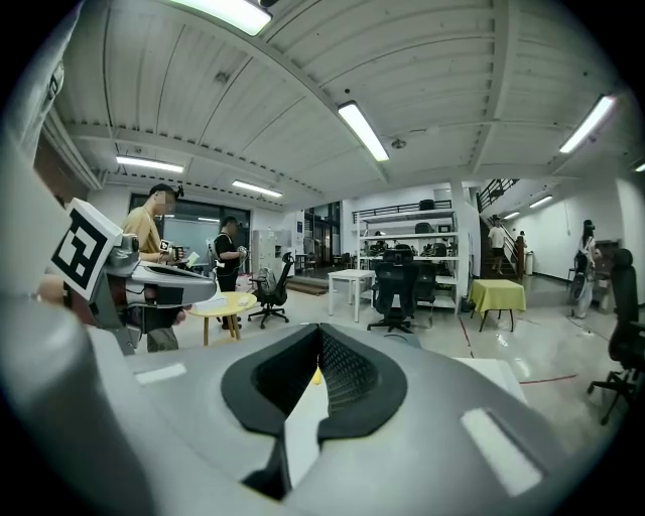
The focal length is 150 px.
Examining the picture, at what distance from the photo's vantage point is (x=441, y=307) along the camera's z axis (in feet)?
7.890

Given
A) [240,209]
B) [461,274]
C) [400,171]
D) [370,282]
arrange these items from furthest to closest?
[240,209], [370,282], [400,171], [461,274]

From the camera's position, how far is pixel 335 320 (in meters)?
2.354

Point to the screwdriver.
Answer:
(316, 377)

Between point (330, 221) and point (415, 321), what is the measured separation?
5.084 meters

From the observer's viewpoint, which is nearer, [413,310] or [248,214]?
[413,310]

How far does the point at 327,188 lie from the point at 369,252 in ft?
7.092

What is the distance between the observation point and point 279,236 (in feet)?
16.411

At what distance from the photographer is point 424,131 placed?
1.388m

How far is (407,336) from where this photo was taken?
1.340ft

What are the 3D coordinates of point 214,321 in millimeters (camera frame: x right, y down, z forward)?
(-1747, 1137, 2053)

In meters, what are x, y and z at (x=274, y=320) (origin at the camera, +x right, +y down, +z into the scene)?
(-0.765, 1.125, 2.308)

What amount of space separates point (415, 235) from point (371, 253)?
95.9 cm

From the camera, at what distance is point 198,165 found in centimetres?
236.6

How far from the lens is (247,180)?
11.034 ft

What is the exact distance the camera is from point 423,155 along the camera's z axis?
220.7cm

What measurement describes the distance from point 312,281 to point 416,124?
4.396 m

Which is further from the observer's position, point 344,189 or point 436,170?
point 344,189
